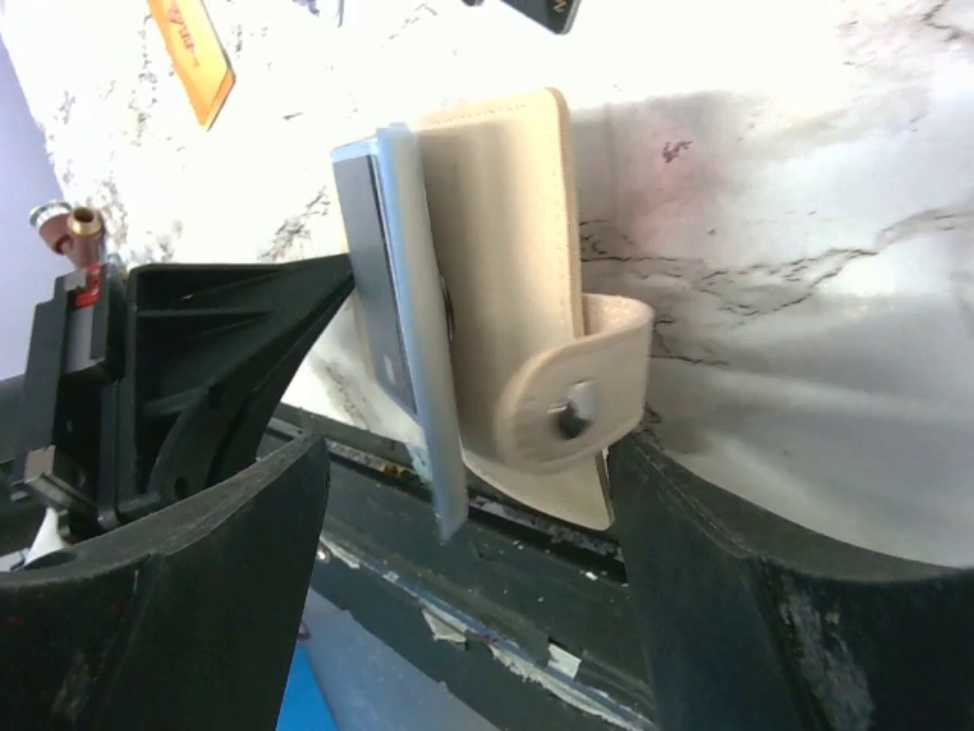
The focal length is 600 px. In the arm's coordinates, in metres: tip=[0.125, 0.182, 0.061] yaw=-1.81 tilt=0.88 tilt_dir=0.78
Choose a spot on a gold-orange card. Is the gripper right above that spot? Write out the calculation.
Gold-orange card: pixel (190, 38)
Spot straight below the gripper: (466, 447)
Gap right in the image ≈ -0.243 m
Gap up in the image ≈ 0.104 m
Image right, in the arm's axes = (cos(yaw), sin(yaw)) = (cos(-1.81), sin(-1.81)) = (-0.237, -0.972)
Image up, in the arm's axes = (-sin(yaw), cos(yaw)) = (0.972, -0.237)
Move = gap right × image right + gap up × image up = -0.243 × (-0.237, -0.972) + 0.104 × (0.972, -0.237) = (0.159, 0.212) m
Goal = tip + move = (0.125, 0.182) + (0.159, 0.212) = (0.284, 0.394) m
Distance to move = √(0.159² + 0.212²) = 0.265 m
Lined up (within 0.02 m)? 0.265 ≥ 0.02, so no
